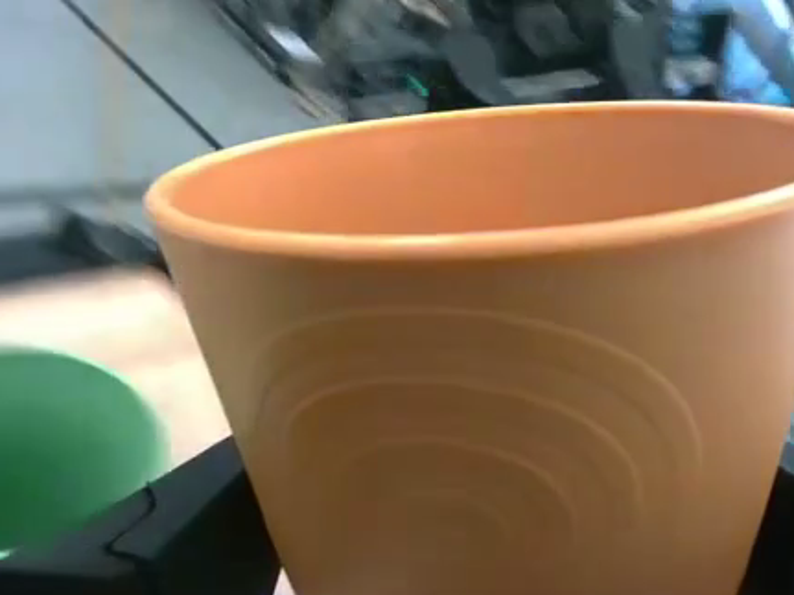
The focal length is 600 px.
<question>How far the fingers are from the green cup seen at [8, 441]? No need to be exact. Reply in plain English.</question>
<answer>The green cup seen at [8, 441] lies roughly 22 cm from the fingertips.</answer>
<question>Distance from the end of the fingers to the orange cup seen at [503, 291], please. No need to be exact. Reply in plain English.</question>
<answer>The straight-line distance between the gripper tips and the orange cup seen at [503, 291] is 7 cm.</answer>
